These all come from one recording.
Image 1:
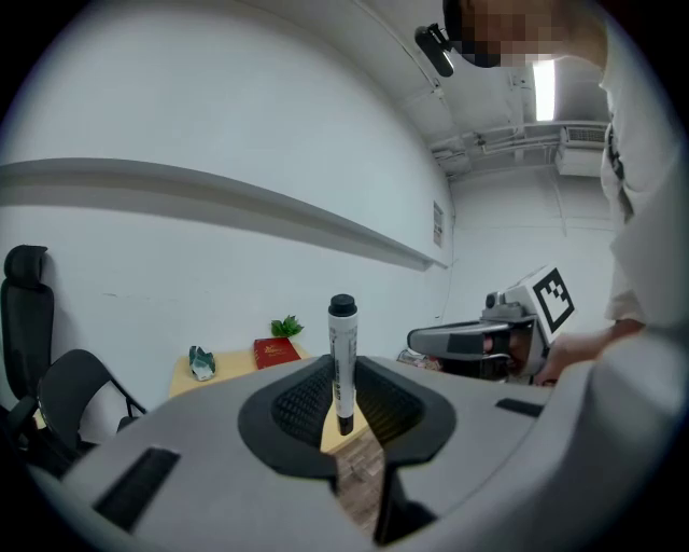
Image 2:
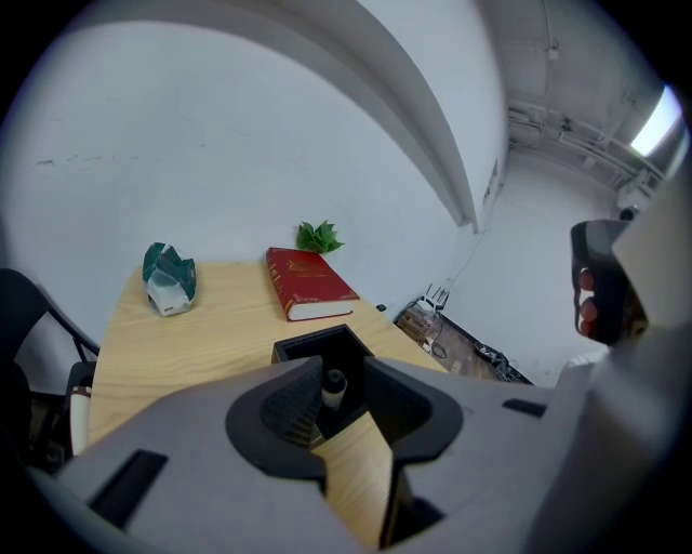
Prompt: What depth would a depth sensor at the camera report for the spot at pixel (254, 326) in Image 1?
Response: around 75.8 centimeters

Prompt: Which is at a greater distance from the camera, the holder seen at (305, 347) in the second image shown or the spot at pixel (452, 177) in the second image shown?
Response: the spot at pixel (452, 177) in the second image shown

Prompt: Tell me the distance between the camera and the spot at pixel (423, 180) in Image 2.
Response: around 82.5 centimeters

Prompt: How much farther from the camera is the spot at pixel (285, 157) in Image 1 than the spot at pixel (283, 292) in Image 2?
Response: 31.2 centimeters

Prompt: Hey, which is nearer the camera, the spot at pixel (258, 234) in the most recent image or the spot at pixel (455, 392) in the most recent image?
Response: the spot at pixel (455, 392) in the most recent image

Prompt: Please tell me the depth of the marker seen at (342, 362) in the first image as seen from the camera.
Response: around 10.1 centimeters

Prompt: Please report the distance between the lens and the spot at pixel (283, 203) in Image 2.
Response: around 45.4 centimeters

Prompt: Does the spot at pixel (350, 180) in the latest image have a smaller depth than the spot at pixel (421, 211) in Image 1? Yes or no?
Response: yes

